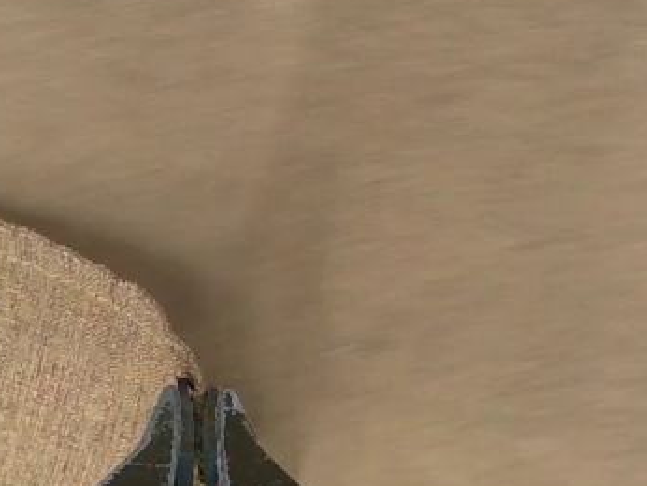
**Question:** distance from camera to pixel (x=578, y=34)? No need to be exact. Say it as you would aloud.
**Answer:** one hundred eighty-seven millimetres

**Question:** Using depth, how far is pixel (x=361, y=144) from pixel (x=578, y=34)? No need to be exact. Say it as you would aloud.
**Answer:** fifty-seven millimetres

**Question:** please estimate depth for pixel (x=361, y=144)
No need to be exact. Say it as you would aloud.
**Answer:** one hundred eighty-one millimetres

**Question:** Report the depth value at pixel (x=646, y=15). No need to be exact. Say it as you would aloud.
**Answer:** one hundred ninety millimetres

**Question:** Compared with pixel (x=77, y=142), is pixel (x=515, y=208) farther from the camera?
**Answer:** yes

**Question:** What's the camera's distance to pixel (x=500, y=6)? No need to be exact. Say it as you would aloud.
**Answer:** one hundred eighty-one millimetres

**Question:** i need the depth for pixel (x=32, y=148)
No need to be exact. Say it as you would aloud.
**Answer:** one hundred sixty-four millimetres

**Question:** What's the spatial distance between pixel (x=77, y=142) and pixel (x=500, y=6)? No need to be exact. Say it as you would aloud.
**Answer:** one hundred three millimetres

